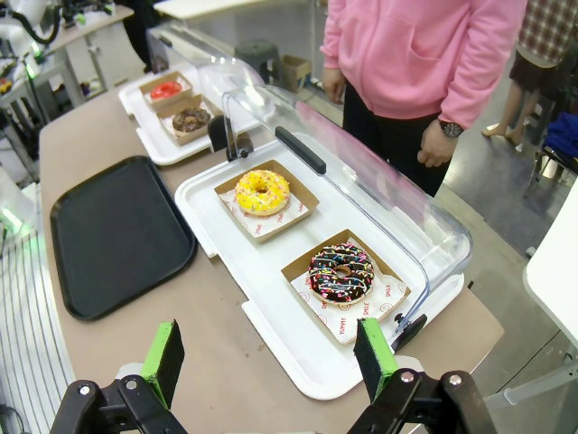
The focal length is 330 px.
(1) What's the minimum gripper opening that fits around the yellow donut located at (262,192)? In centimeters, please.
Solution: 8.9 cm
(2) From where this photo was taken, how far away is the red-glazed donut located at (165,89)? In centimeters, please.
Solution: 81.6 cm
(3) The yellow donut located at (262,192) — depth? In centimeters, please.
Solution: 55.6 cm
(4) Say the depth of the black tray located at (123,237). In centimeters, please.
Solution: 54.6 cm
